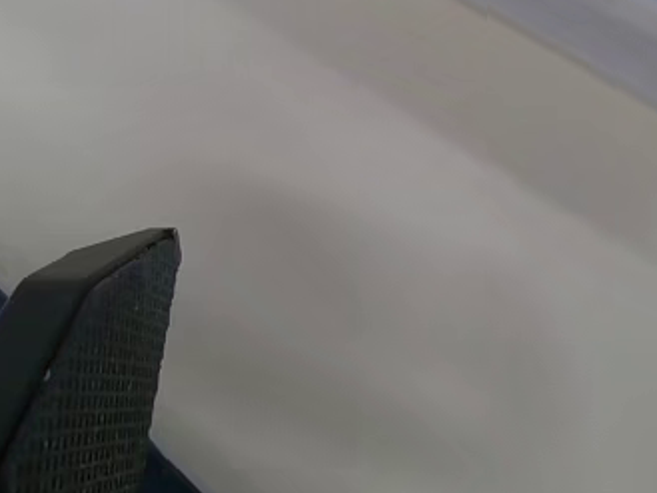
Give me the range from the camera to the surface at (400, 138). (in centimetres) Number only.
21
What's the z-distance of the surface at (422, 176) from the camera (centimetres)? Number only.
20
what depth is the surface at (86, 422) at
(in centimetres) Number only.
7
Need depth of the surface at (318, 46) from the camera. (in centimetres) Number only.
22
What's the range from the camera to the surface at (124, 376) (centimetres)? Number only.
8
In terms of distance from the camera, does the surface at (6, 364) exceed the surface at (376, 10)? Return a boolean.
False
Now find how far the surface at (422, 176) is from the surface at (124, 376). (in centimetres) Number only.
13
